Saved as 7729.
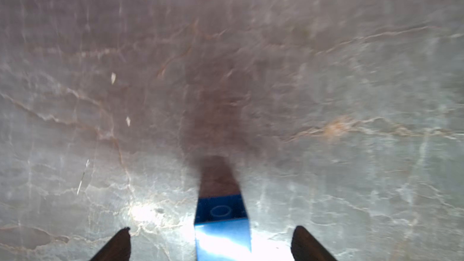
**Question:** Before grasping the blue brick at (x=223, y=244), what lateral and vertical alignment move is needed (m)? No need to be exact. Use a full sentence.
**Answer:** Lining the jaws up with the blue brick at (x=223, y=244) requires a translation of 0.01 m to the right and 0.02 m down.

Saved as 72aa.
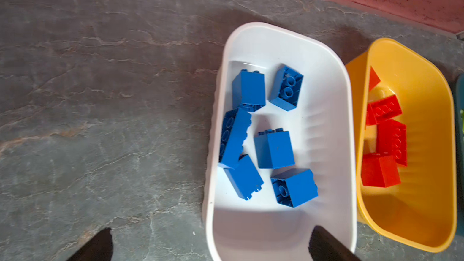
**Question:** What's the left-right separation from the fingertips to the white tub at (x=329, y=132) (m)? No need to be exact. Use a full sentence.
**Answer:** For the fingers to line up with the white tub at (x=329, y=132), the hand should shift 0.15 m to the right.

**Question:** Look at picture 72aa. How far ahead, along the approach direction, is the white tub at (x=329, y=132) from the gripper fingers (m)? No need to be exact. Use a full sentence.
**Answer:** In the gripper's forward direction, the gap from the tips to the white tub at (x=329, y=132) measures 0.16 m.

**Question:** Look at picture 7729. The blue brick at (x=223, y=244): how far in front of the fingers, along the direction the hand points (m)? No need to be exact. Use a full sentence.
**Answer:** The blue brick at (x=223, y=244) lies ahead of the gripper tips, along the gripper axis, by 0.01 m.

